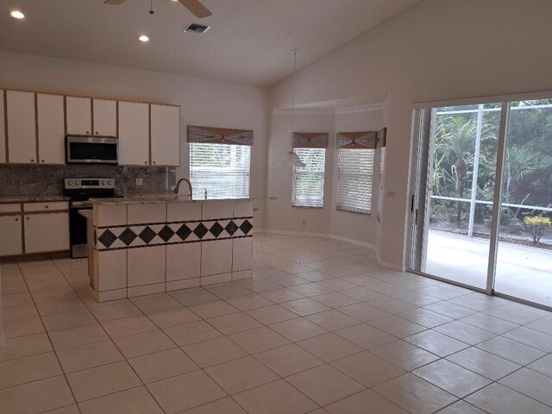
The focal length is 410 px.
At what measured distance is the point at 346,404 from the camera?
7.98 feet

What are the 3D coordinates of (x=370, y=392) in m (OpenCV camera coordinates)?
(0.59, 1.16, 2.58)

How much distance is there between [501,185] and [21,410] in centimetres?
468

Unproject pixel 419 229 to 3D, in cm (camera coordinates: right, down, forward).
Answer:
(191, 30, 547)

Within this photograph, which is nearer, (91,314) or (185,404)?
(185,404)

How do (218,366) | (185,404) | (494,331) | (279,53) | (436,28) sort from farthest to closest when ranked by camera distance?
(279,53) → (436,28) → (494,331) → (218,366) → (185,404)

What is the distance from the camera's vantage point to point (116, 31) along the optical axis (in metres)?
5.17

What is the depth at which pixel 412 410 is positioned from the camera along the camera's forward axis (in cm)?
239

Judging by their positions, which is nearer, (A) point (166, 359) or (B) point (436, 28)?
(A) point (166, 359)

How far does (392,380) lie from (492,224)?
267 centimetres

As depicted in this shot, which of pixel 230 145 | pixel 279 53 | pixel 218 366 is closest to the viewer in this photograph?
pixel 218 366

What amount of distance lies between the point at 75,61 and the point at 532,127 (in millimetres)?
5973

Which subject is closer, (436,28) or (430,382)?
(430,382)

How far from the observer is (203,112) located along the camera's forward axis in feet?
23.5

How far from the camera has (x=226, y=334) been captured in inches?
132

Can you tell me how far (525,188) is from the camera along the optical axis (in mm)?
4367

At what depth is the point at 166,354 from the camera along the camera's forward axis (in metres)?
2.98

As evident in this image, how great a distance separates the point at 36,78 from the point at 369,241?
563 centimetres

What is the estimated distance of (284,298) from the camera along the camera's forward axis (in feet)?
14.0

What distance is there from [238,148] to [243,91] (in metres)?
1.05

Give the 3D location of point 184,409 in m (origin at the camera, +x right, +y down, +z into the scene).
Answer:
(-0.52, 1.15, 2.34)

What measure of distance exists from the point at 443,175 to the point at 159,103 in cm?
435

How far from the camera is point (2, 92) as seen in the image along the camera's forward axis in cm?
517
